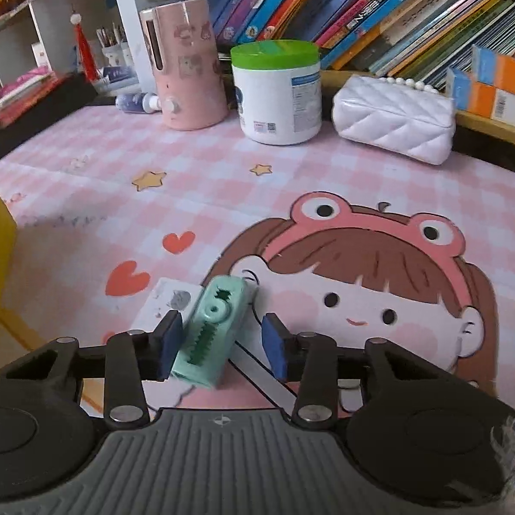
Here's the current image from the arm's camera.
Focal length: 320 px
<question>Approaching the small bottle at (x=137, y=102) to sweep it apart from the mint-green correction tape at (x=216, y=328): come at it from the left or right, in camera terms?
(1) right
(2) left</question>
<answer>(1) right</answer>
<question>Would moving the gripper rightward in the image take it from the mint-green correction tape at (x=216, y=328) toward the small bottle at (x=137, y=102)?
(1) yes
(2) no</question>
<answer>(2) no</answer>
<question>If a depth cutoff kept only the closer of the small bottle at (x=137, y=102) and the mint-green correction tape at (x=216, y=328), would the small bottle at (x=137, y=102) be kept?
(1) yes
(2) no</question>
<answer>(2) no</answer>
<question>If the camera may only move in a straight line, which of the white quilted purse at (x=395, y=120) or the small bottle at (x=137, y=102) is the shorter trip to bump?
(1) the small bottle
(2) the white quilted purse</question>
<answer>(2) the white quilted purse</answer>
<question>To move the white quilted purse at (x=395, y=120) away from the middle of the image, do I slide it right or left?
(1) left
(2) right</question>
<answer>(2) right</answer>
